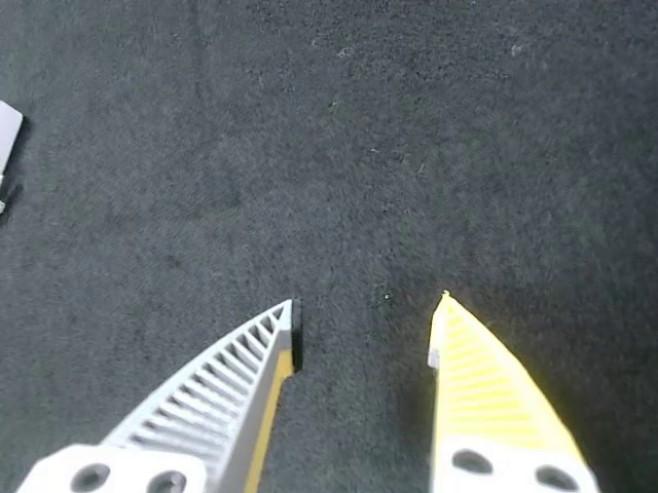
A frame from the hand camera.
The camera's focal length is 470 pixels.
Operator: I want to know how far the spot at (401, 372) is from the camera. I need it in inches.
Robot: about 5.7 inches
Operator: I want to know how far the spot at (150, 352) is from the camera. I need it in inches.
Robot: about 7.1 inches
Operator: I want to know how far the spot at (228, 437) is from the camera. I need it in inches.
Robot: about 3.3 inches
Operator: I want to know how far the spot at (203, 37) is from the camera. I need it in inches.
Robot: about 9.1 inches
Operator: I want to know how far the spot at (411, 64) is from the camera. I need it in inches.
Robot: about 7.1 inches
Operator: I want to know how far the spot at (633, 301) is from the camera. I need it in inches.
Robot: about 5.1 inches
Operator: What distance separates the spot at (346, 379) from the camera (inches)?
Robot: about 5.9 inches
